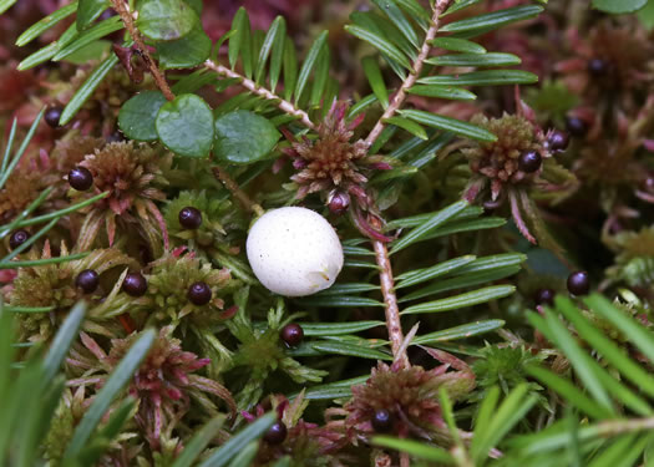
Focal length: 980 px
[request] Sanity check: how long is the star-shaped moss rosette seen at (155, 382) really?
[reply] 1.4 cm
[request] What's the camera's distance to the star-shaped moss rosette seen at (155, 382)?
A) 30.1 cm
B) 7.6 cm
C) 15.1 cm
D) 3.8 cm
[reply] B
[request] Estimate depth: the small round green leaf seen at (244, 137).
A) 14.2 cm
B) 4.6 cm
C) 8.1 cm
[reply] C
